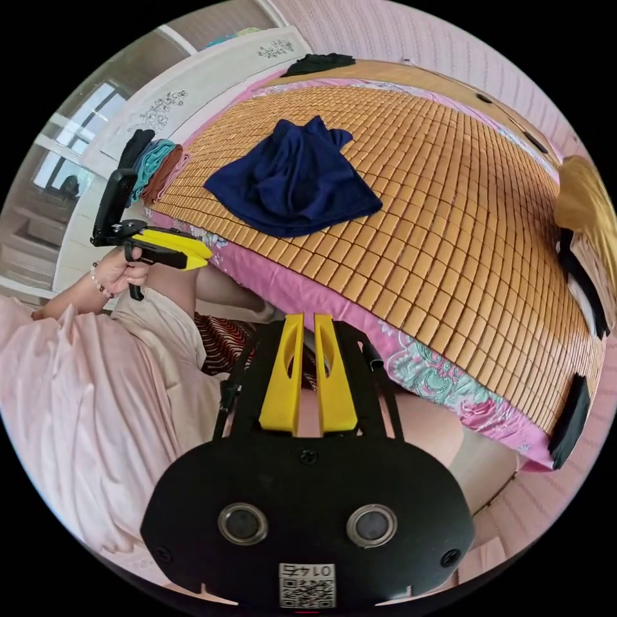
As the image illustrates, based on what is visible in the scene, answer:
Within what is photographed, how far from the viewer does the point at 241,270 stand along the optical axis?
0.285m

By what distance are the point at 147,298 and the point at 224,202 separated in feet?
0.762

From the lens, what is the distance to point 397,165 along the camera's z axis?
0.218 metres

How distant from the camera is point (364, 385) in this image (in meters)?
0.071

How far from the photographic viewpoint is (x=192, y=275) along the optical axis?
0.343 meters

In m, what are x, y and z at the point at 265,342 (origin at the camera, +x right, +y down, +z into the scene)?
(-0.022, 0.014, 0.091)

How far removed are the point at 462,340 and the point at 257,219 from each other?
342 mm

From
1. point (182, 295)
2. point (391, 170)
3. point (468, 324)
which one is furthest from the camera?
point (182, 295)

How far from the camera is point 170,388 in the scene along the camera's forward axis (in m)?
0.155

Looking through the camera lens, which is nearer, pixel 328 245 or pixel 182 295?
pixel 328 245

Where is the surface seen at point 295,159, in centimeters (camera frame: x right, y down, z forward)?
(-2.5, -29.0, 26.0)

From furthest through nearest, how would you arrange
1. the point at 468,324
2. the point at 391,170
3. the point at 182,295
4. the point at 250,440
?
the point at 182,295 → the point at 391,170 → the point at 468,324 → the point at 250,440

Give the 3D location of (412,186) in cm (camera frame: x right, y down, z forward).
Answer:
(15.9, -19.6, 20.6)

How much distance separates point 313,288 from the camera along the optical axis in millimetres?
232

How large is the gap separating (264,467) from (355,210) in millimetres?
274

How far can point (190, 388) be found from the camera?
175mm

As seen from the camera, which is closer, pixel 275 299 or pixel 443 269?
pixel 443 269

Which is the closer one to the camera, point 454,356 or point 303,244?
point 454,356

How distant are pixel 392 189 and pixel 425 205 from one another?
0.054 metres

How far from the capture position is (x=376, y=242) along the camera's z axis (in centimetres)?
21.3

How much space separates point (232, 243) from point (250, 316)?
0.401 m

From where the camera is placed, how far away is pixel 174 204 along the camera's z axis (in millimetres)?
377

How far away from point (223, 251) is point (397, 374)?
1.120 feet
